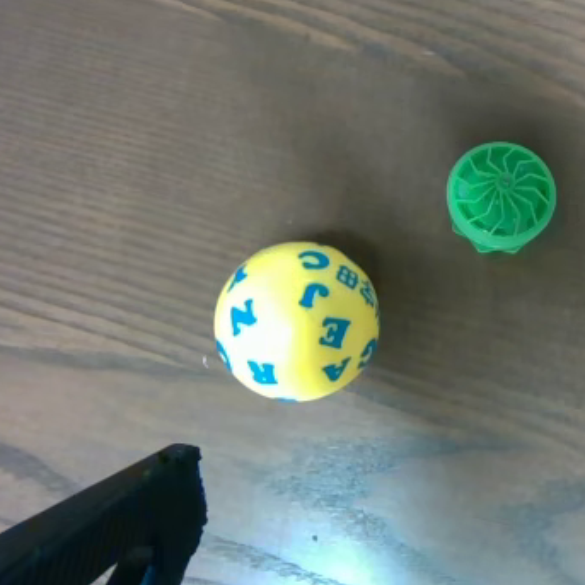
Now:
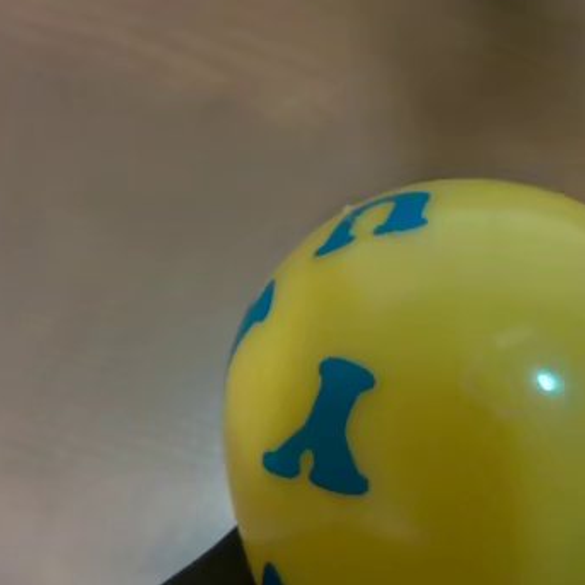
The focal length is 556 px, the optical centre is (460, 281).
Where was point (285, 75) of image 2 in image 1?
[451, 17]
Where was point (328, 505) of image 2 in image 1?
moved
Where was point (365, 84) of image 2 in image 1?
[521, 27]
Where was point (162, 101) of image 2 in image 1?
[344, 32]
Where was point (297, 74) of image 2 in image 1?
[462, 16]
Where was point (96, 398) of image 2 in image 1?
hidden
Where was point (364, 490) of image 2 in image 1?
moved
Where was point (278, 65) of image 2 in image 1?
[446, 9]
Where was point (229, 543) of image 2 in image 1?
on the gripper
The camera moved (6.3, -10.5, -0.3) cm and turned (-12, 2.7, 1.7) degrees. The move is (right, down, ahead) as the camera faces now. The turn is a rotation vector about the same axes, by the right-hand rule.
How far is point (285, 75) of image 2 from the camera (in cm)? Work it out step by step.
Match in image 1: (451, 17)
Lens distortion: small
Corrected for the turn = (451, 17) rotated by (12, -2.7, -1.7) degrees = (411, -144)
Shift in y = -144 - 75 = -219 px
Pixels from centre = -144 - 281 = -425 px
Depth = (focal length · move down - pixels from centre · move ahead) / shift = (556 · (-10.5) - (-425) · (-0.3)) / (-219) = (-5838 - 127.5) / (-219) = -5965.5 / (-219) = 27.2 cm
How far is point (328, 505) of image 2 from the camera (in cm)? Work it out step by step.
Match in image 1: it moved, so can't triangulate
Depth ≈ 5.8 cm
